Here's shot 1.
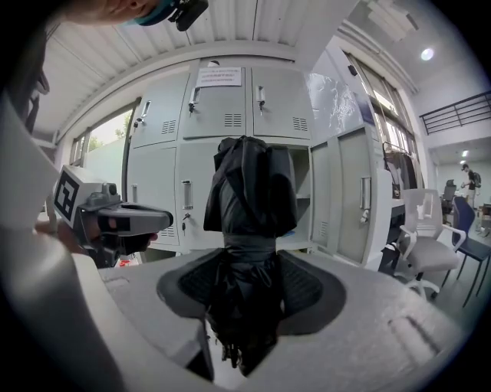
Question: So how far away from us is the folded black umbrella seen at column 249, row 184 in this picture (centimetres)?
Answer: About 9.5 centimeters from the camera.

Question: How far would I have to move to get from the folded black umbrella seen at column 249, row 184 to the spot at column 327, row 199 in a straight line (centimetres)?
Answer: Best guess: 42.4 centimeters.

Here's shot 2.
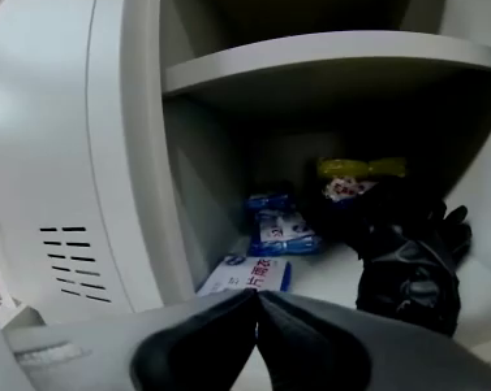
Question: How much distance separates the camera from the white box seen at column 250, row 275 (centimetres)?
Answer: Close to 19.2 centimeters.

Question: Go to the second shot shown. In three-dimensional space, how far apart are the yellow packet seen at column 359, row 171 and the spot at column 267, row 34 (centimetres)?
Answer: My estimate is 39.7 centimeters.

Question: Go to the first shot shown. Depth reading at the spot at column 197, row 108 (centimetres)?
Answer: The camera is 40.9 centimeters from the spot at column 197, row 108.

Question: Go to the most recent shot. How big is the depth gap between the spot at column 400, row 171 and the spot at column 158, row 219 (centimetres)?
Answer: Just about 18.3 centimeters.

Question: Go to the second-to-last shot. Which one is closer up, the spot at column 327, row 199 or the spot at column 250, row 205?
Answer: The spot at column 250, row 205 is closer.

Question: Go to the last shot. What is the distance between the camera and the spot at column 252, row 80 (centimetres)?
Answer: About 15.4 centimeters from the camera.

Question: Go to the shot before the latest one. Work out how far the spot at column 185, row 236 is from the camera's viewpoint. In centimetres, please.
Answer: Looks like 40.9 centimeters.

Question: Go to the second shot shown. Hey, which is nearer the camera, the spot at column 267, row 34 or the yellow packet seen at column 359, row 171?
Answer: The yellow packet seen at column 359, row 171, it seems.

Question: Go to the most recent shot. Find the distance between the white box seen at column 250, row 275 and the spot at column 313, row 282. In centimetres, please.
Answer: Roughly 6.7 centimeters in a straight line.

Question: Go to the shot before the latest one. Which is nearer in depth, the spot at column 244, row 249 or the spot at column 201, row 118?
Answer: Should be the spot at column 244, row 249.

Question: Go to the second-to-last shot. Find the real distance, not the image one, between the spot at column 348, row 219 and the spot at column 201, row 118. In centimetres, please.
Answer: Best guess: 65.5 centimeters.

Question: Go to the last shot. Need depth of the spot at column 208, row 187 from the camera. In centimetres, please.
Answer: 24.4 centimeters from the camera.

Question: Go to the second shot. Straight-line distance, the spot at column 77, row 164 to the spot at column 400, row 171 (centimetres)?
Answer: About 42.2 centimeters, straight-line.

